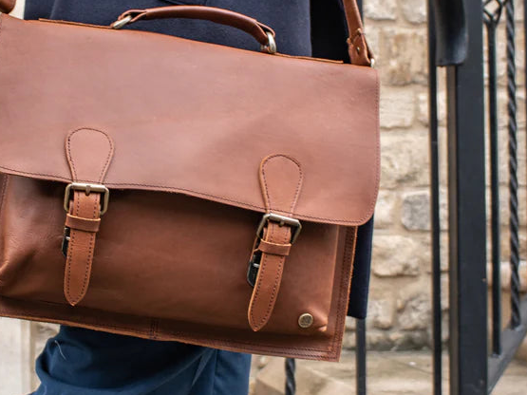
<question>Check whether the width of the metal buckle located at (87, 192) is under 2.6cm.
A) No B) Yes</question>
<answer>A)</answer>
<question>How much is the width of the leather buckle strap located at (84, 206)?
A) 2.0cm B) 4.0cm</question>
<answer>B)</answer>
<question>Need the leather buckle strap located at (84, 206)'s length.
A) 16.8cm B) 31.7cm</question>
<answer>A)</answer>
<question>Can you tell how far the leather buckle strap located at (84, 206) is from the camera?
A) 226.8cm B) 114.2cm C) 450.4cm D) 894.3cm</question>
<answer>B)</answer>
